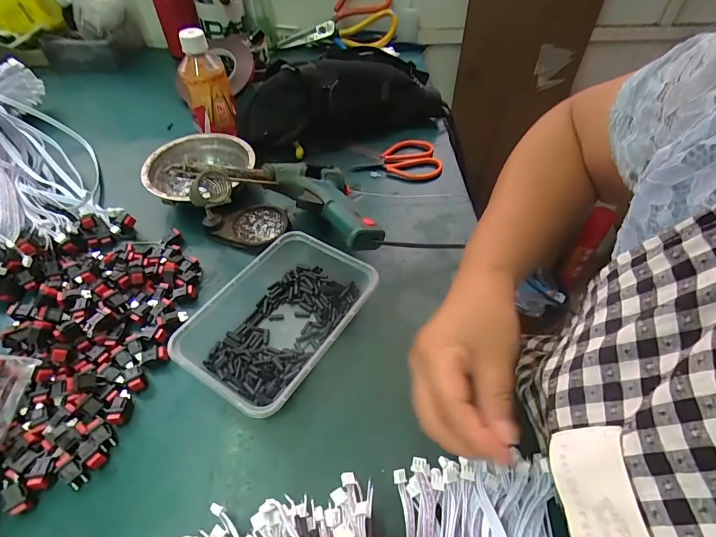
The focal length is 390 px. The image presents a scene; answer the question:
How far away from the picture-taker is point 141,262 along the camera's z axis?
40.5 cm

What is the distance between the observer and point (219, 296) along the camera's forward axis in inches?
13.74

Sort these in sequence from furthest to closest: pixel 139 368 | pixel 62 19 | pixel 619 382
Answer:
pixel 62 19 → pixel 139 368 → pixel 619 382

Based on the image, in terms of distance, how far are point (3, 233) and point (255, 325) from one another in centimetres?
28.1

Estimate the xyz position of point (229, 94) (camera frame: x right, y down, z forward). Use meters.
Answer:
(-0.170, -0.231, 0.524)

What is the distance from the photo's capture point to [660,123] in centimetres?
23.6

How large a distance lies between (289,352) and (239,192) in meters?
0.215

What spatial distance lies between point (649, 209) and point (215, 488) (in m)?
0.335

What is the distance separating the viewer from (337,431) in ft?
1.026

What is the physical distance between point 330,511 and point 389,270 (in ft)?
0.743

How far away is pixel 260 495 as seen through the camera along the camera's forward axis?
11.16 inches

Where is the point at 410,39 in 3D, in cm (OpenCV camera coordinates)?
(8.3, -36.0, 62.1)

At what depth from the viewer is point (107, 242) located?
432 millimetres

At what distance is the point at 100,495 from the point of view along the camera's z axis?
0.919ft

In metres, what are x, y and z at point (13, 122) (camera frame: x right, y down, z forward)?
(-0.438, -0.185, 0.501)

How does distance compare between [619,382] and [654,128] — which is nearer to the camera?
[619,382]

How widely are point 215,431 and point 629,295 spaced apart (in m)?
0.299

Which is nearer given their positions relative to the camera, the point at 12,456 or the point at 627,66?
the point at 12,456

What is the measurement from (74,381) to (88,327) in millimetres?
53

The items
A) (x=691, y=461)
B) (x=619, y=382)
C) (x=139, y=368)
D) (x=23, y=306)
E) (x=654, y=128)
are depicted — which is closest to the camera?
(x=691, y=461)

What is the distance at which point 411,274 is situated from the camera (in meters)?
0.413

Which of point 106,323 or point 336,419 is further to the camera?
point 106,323

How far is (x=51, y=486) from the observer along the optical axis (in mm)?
285
